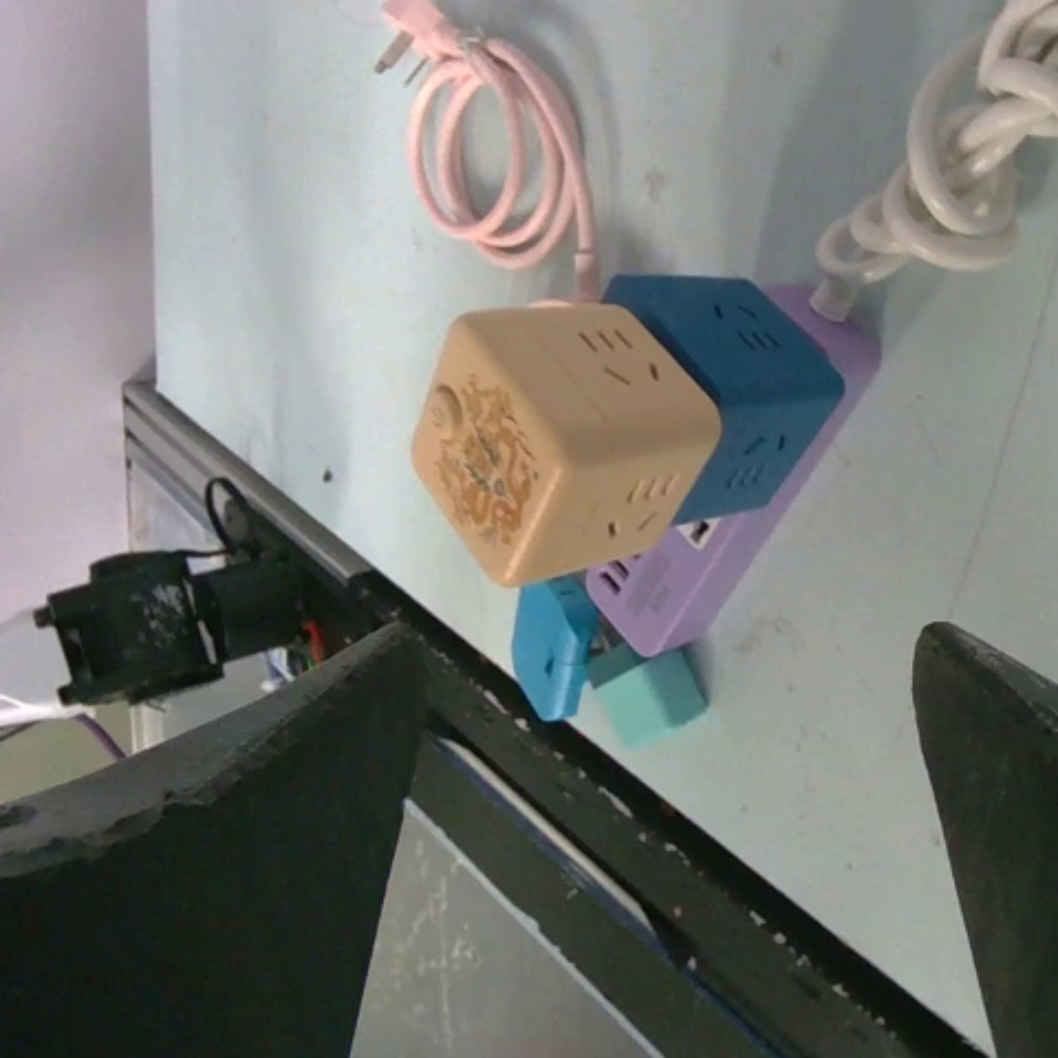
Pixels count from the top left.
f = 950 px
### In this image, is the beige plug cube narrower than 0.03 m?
No

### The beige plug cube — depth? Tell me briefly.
0.224 m or so.

